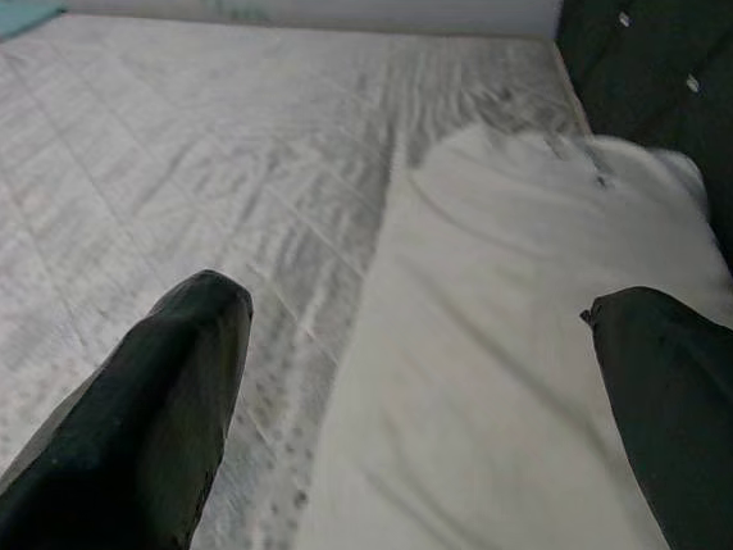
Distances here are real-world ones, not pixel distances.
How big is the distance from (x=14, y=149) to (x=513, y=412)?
0.88m

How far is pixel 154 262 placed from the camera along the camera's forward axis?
0.63 metres

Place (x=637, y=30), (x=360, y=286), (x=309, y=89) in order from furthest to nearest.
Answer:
(x=309, y=89), (x=637, y=30), (x=360, y=286)

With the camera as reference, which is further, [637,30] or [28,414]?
[637,30]

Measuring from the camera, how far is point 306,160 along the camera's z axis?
0.81 m

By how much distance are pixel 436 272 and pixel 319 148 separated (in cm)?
49.8

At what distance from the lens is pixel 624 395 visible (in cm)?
9.1

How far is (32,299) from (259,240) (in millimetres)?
257

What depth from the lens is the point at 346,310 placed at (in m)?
0.58

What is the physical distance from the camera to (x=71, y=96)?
0.97 m

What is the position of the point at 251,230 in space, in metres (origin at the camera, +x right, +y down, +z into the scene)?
(-0.148, -0.058, 0.679)

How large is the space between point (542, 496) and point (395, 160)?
0.63 m

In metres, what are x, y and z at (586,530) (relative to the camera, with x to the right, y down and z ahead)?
(0.104, 0.121, 0.242)

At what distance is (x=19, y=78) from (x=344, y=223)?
0.80 meters

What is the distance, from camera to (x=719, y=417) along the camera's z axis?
6.6 cm

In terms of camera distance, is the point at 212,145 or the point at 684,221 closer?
the point at 684,221

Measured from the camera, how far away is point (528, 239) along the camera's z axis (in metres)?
0.40

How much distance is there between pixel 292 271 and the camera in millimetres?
623

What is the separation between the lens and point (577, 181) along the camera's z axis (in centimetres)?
46.2

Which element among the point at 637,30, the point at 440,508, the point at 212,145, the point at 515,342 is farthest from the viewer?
the point at 212,145

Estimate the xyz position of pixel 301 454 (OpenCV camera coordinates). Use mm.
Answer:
(-56, 157, 456)

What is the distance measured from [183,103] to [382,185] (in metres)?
0.44

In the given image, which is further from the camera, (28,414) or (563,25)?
(563,25)
